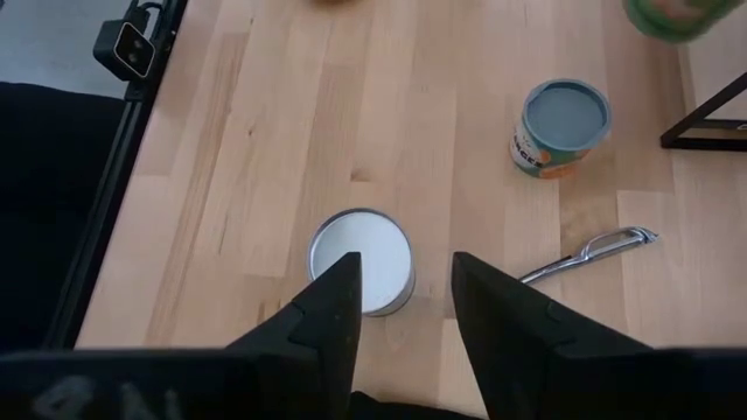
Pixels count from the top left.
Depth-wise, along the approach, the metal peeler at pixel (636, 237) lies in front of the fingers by 18.5 centimetres.
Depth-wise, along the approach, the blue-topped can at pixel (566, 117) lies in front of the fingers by 21.2 centimetres.
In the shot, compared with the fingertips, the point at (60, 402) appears lower.
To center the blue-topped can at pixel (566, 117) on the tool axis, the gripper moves 14.7 centimetres right and 2.0 centimetres up.
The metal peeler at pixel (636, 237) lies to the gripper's right.
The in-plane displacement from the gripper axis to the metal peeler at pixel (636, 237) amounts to 20.8 centimetres right and 7.2 centimetres down.
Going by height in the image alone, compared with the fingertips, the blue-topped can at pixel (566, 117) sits higher.
